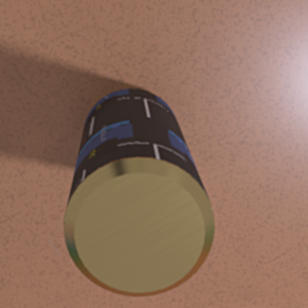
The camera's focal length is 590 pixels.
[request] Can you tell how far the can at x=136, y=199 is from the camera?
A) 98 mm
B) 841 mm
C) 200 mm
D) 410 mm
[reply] C
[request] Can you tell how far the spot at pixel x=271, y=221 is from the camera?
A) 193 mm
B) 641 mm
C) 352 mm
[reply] C
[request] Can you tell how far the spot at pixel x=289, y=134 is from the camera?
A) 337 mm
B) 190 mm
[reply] A
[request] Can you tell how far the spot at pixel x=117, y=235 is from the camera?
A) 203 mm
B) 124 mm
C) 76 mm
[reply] A
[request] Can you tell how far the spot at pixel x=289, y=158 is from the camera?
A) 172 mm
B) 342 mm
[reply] B
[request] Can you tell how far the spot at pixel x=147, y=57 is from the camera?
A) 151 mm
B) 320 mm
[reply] B
